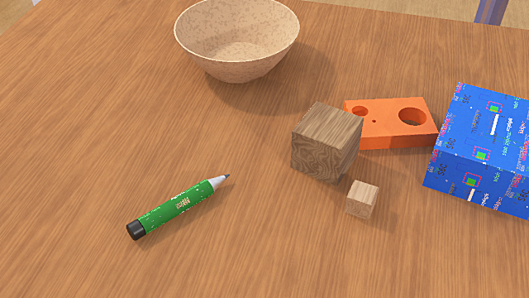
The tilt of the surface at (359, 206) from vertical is 0°.
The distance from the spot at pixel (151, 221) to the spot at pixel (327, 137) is 20 centimetres.
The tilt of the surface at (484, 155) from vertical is 90°.
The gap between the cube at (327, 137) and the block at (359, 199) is 2 centimetres.
